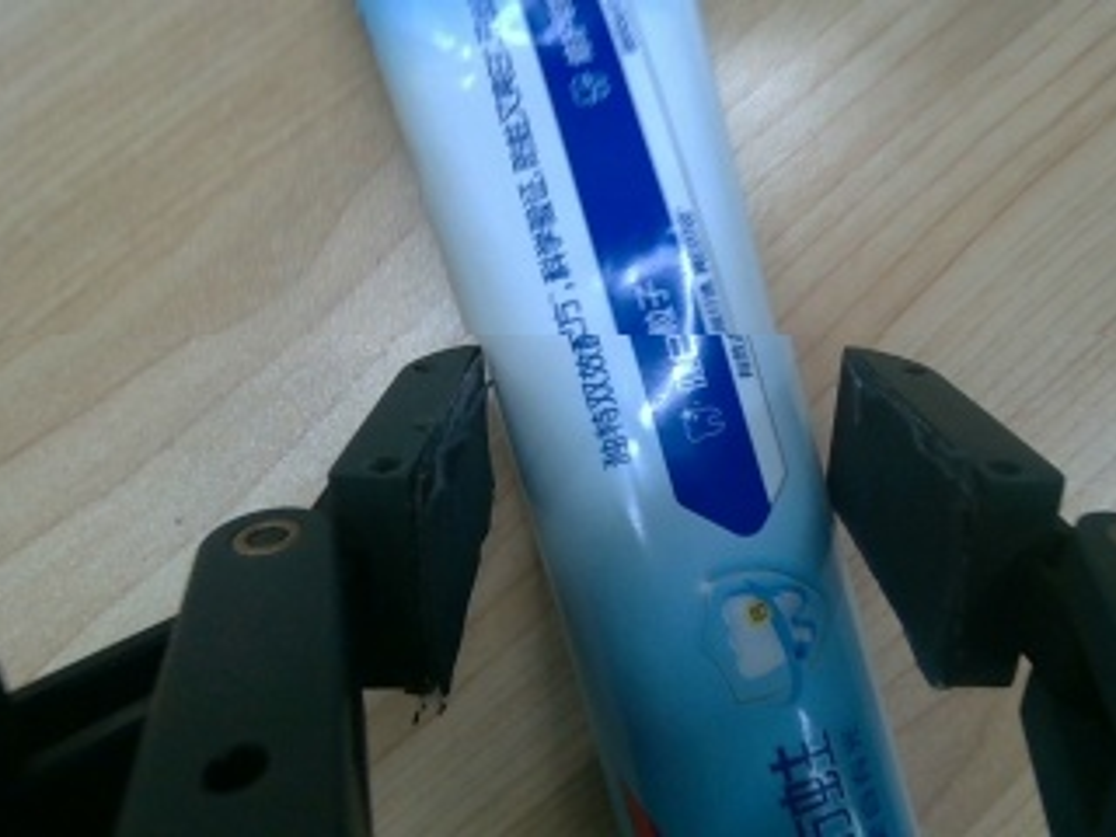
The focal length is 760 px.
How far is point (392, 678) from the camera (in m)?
0.08
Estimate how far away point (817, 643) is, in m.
0.09
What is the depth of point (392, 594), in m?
0.07
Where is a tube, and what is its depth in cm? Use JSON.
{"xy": [556, 92], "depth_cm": 10.0}
